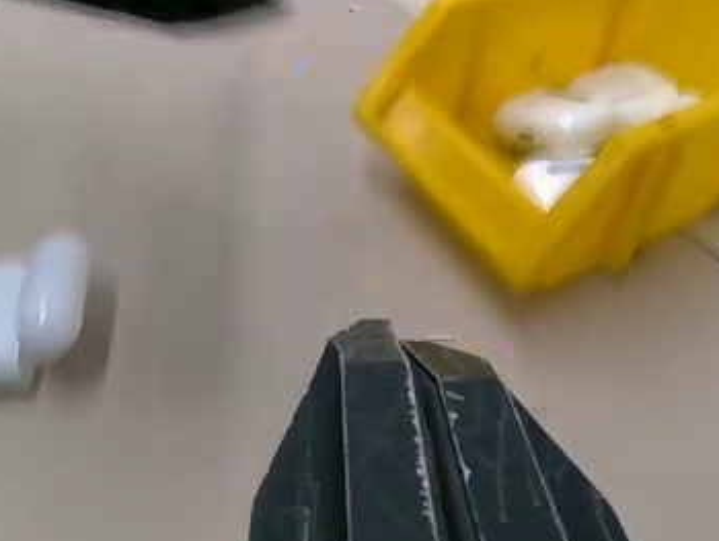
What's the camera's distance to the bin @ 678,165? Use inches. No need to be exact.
11 inches.

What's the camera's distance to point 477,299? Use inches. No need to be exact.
13 inches.

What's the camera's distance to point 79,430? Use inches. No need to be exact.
11 inches.

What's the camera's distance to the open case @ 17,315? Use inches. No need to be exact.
11 inches.

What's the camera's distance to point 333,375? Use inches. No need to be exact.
3 inches.

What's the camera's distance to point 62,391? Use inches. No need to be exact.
11 inches.

